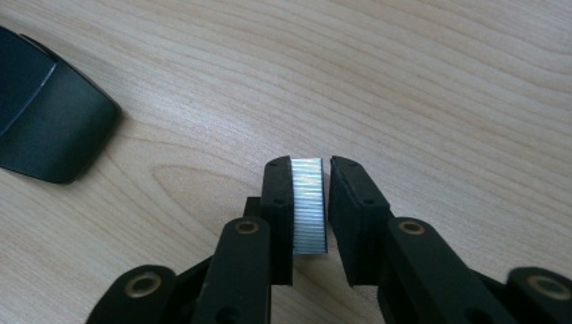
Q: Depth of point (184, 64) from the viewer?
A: The camera is 13 cm from point (184, 64).
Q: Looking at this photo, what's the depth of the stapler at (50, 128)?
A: About 11 cm from the camera.
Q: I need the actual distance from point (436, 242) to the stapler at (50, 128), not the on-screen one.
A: It's about 14 cm.
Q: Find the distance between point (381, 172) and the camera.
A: Around 12 cm.
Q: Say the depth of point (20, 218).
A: 12 cm or so.
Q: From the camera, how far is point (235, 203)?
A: Depth: 12 cm.
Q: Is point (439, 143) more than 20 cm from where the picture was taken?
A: No.
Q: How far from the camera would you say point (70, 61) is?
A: Around 14 cm.
